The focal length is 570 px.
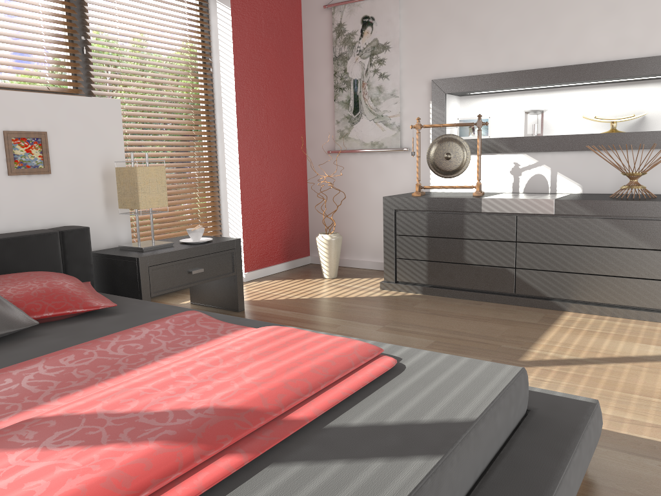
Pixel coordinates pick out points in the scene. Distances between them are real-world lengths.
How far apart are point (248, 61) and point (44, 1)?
4.45 ft

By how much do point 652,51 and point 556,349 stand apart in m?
1.88

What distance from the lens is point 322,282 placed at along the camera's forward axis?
158 inches

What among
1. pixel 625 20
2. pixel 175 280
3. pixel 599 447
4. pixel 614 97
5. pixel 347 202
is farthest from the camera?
pixel 347 202

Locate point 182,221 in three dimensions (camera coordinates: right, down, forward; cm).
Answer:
(-99, -18, 384)

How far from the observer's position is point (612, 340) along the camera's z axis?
2.63m

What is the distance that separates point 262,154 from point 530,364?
8.34 feet

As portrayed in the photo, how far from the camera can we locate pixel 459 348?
257 cm

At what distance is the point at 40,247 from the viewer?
8.38ft

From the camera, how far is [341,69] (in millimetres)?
4321

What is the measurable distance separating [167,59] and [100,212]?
3.97 ft

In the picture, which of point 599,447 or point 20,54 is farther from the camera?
point 20,54

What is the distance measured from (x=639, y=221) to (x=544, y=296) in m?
0.62

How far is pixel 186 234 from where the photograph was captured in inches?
152

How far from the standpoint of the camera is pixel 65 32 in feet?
10.3

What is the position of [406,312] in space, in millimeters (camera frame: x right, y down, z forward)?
(422, 358, 3188)

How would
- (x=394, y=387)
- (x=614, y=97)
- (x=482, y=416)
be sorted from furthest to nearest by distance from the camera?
(x=614, y=97), (x=394, y=387), (x=482, y=416)

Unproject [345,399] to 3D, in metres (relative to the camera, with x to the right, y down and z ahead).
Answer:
(0.04, 0.35, 1.32)

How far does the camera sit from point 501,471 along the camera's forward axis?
123cm

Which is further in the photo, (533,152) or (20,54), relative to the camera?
(533,152)

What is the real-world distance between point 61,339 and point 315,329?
135 centimetres

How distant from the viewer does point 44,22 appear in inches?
120

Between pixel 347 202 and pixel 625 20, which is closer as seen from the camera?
pixel 625 20
